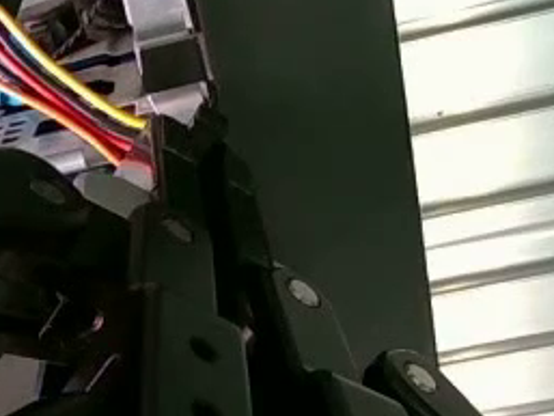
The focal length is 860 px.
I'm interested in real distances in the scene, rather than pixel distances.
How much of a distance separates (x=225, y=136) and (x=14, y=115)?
9.7 cm

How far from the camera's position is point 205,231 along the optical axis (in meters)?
0.13

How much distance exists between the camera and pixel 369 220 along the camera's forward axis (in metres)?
0.18

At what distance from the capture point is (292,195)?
0.18 m

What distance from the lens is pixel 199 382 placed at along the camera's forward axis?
8.8cm

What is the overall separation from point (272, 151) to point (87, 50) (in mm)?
132

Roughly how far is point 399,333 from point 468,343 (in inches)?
9.28

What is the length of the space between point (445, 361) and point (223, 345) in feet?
1.13

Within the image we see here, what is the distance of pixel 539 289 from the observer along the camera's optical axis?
412 millimetres

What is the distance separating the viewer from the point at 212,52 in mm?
164

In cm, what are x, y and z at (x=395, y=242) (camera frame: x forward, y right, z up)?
(18.7, 2.4, -0.7)

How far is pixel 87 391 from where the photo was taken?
0.299 feet

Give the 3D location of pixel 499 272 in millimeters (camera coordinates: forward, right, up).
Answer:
(406, 98, -30)

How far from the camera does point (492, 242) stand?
39.8 cm

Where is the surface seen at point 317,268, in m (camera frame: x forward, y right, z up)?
(0.187, 0.008, -0.013)

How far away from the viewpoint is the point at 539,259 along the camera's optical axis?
1.328ft
